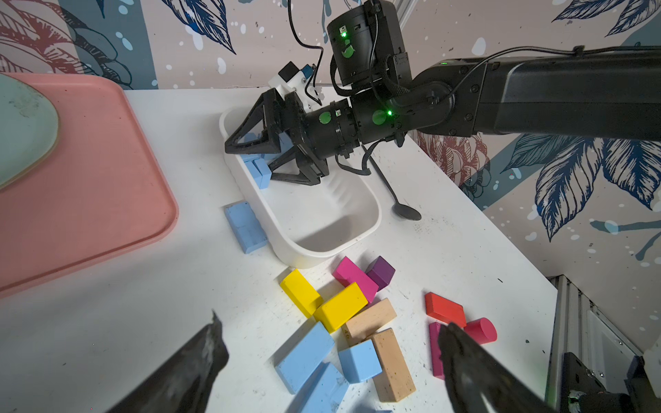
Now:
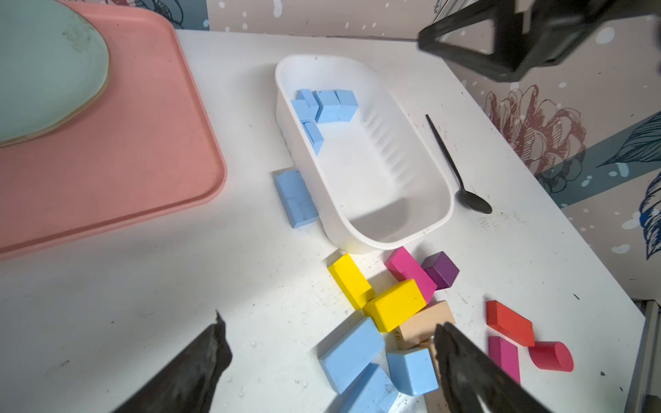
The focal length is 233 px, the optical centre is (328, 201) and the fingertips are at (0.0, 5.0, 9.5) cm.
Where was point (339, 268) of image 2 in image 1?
[289, 282]
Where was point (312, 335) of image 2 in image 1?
[268, 347]
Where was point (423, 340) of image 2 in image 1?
[369, 334]
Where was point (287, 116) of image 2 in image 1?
[232, 157]
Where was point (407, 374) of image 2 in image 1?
[354, 365]
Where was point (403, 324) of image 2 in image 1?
[349, 323]
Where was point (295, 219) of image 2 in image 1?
[245, 245]
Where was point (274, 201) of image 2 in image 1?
[225, 232]
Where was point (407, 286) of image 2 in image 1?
[350, 288]
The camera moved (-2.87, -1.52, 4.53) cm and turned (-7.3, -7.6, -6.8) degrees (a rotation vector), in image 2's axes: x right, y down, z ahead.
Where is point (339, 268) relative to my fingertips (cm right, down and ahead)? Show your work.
In image 1: (289, 282)
Lens distortion: small
Corrected for the turn = (289, 282) rotated by (7.3, 7.6, 6.8) degrees = (314, 246)
Shift in x = 314 − 339 = -25 px
Pixels from centre = 314 − 328 = -14 px
Depth = (focal length × move right − pixels from centre × move ahead) ÷ shift = (233 × (-2.87) − (-14) × 4.53) ÷ (-25) = (-668.71 − (-63.42)) ÷ (-25) = -605.29 ÷ (-25) = 24.2 cm
Right of the camera ≈ 1.1 cm
Down from the camera ≈ 6.5 cm
From the fingertips = (right, down, depth) − fingertips = (1.1, 6.5, 24.2) − (0.0, 5.0, 9.5) = (1.1, 1.5, 14.7) cm
Between the fingers? no
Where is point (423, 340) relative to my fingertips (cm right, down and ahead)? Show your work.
In image 1: (369, 334)
Lens distortion: small
Corrected for the turn = (369, 334) rotated by (7.3, 7.6, 6.8) degrees = (384, 306)
Shift in x = 384 − 423 = -39 px
Pixels from centre = 384 − 328 = 56 px
Depth = (focal length × move right − pixels from centre × move ahead) ÷ shift = (233 × (-2.87) − 56 × 4.53) ÷ (-39) = (-668.71 − 253.68) ÷ (-39) = -922.39 ÷ (-39) = 23.7 cm
Right of the camera ≈ 9.7 cm
Down from the camera ≈ 13.3 cm
From the fingertips = (right, down, depth) − fingertips = (9.7, 13.3, 23.7) − (0.0, 5.0, 9.5) = (9.7, 8.3, 14.2) cm
Between the fingers? no
